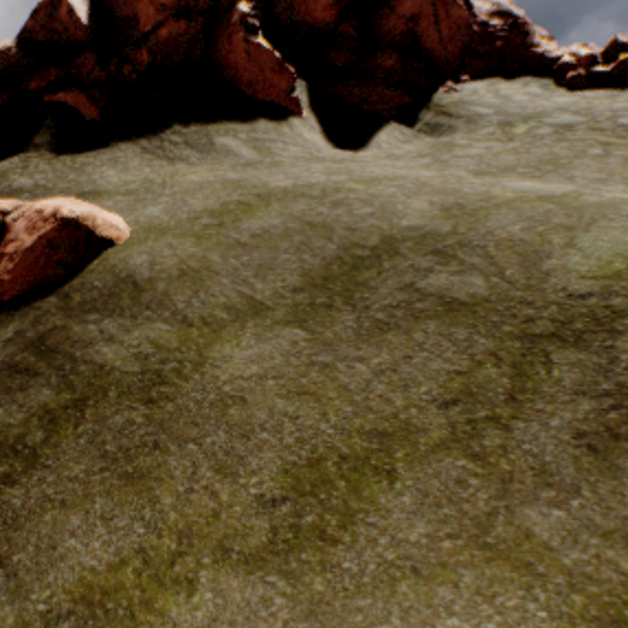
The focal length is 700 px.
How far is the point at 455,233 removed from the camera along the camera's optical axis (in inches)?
547

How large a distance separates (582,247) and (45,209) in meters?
10.0

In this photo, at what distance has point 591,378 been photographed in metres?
10.6

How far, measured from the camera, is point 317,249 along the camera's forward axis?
1374 cm

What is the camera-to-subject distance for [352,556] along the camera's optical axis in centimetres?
834

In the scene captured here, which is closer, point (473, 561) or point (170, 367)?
point (473, 561)

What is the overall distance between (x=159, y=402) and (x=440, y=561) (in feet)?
14.5

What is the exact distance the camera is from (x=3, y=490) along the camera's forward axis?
9.02 metres

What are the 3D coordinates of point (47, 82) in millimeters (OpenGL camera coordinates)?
(-8402, 7300, -21372)

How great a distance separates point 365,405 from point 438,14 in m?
23.0

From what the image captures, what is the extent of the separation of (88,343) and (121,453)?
8.75 ft

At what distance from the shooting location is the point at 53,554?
26.5 ft

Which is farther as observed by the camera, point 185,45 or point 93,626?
point 185,45

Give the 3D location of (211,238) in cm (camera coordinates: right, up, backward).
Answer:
(-208, 149, -1397)

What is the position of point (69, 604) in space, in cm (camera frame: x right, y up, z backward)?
(-278, -334, -745)

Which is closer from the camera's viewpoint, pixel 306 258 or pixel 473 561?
pixel 473 561

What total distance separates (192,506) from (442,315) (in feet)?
17.8

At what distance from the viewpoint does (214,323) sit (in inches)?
465

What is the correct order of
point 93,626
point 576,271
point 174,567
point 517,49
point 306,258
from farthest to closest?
point 517,49
point 306,258
point 576,271
point 174,567
point 93,626

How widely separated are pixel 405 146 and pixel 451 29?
9390mm

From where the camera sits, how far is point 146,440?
9614 mm

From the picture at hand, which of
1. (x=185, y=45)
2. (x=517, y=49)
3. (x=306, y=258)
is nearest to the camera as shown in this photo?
(x=306, y=258)

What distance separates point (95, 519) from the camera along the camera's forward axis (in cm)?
853
